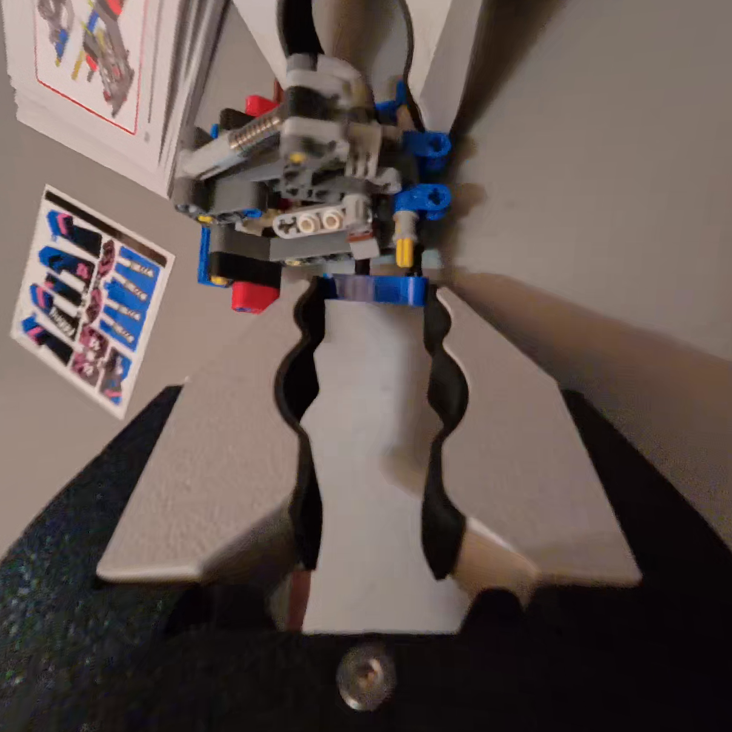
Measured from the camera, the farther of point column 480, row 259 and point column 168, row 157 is point column 168, row 157.
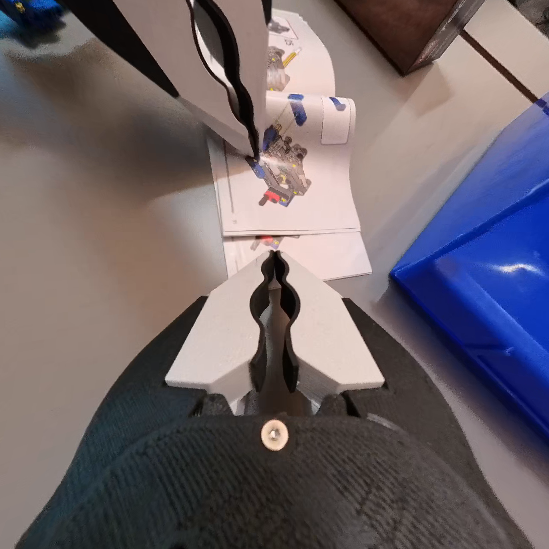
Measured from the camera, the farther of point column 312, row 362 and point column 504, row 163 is point column 504, row 163.
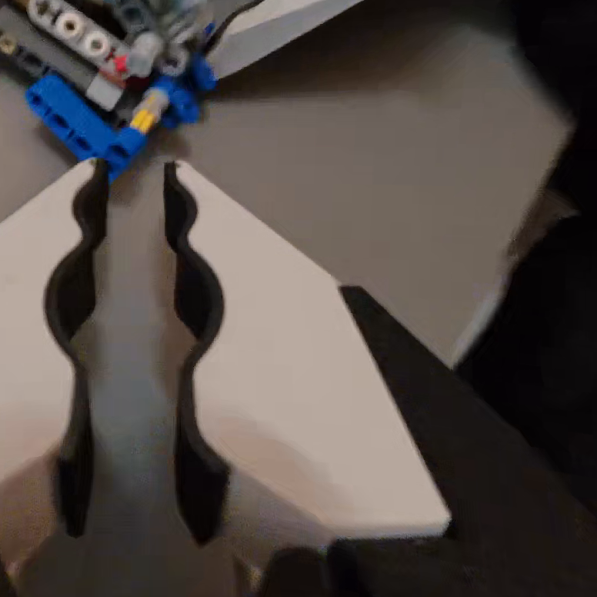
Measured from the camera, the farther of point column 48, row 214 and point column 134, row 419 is point column 134, row 419.
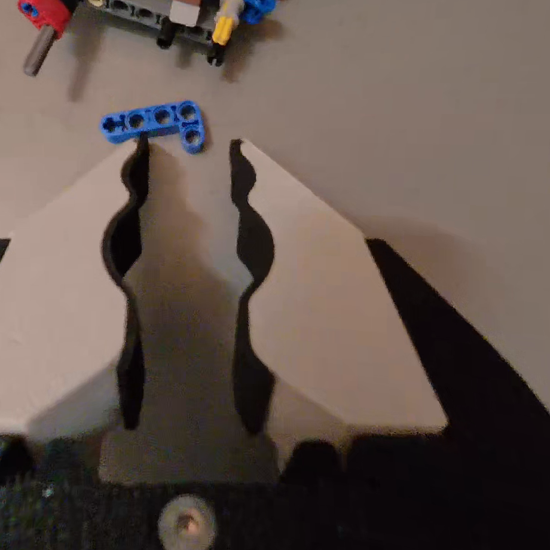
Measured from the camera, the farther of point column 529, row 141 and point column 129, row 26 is point column 529, row 141.
